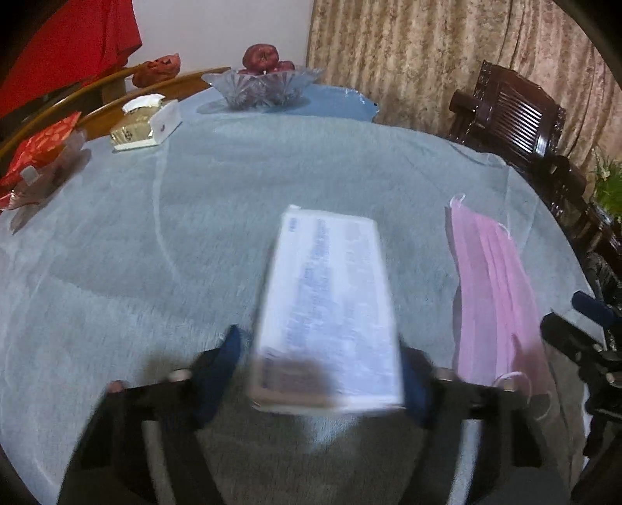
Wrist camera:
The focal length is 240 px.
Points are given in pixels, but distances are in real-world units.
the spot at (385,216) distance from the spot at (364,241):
7.6cm
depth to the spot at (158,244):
15.4cm
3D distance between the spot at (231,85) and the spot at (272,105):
9.7cm
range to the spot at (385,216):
19.0cm
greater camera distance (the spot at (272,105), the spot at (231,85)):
the spot at (272,105)
